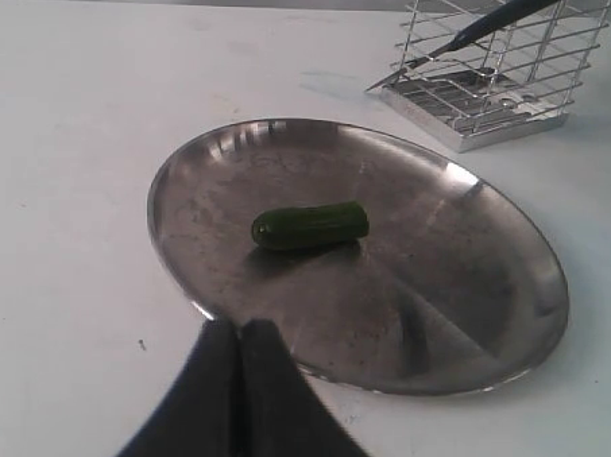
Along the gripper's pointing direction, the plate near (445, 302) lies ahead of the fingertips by 9 in.
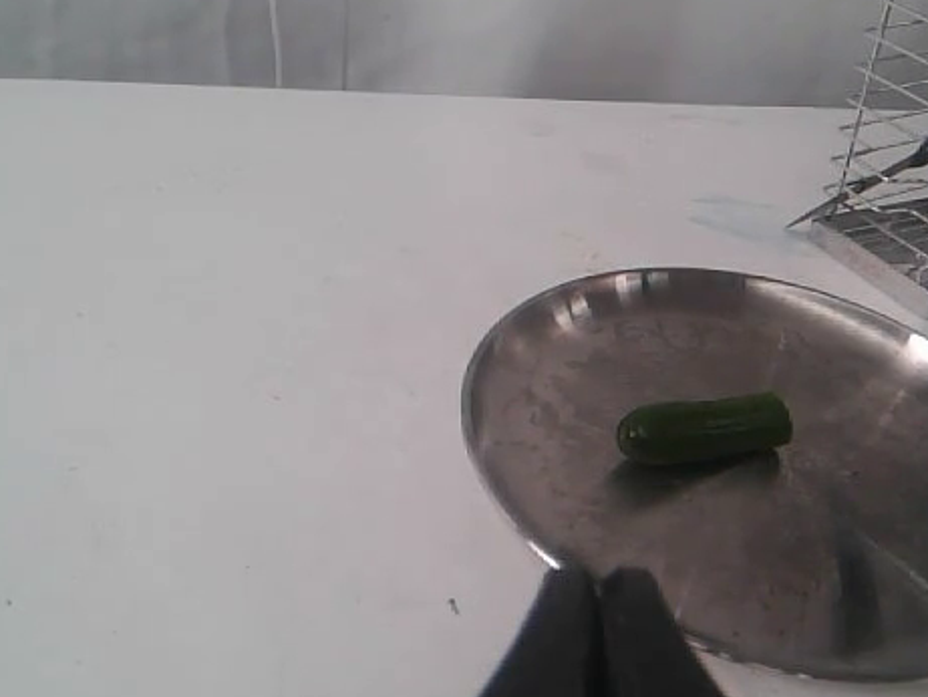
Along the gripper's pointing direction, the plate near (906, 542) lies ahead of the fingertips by 9 in.
